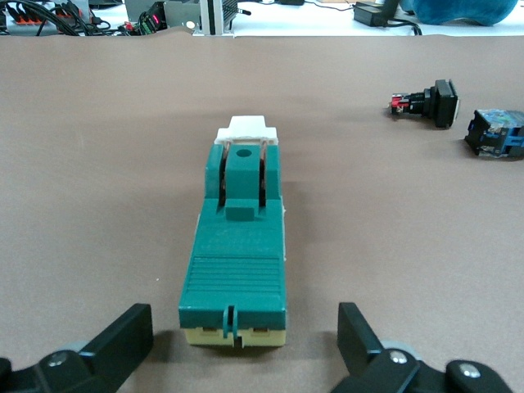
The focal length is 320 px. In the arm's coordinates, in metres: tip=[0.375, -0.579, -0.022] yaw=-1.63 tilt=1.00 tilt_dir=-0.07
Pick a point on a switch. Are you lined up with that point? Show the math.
Switch: at (238, 246)
Where the gripper would land if it went straight down: (244, 320)
Gap right in the picture ≈ -0.002 m
Gap up in the picture ≈ 0.010 m
Picture right, in the arm's axes = (cos(yaw), sin(yaw)) = (cos(-1.63), sin(-1.63)) = (-0.059, -0.998)
Picture up, in the arm's axes = (-sin(yaw), cos(yaw)) = (0.998, -0.059)
Move = gap right * picture right + gap up * picture up = -0.002 * (-0.059, -0.998) + 0.010 * (0.998, -0.059) = (0.010, 0.001) m
Target = tip + move = (0.375, -0.579) + (0.010, 0.001) = (0.385, -0.578) m
Length of the move = sqrt(0.010^2 + 0.001^2) = 0.010 m
Lined up (within 0.02 m)? 0.010 < 0.02, so yes
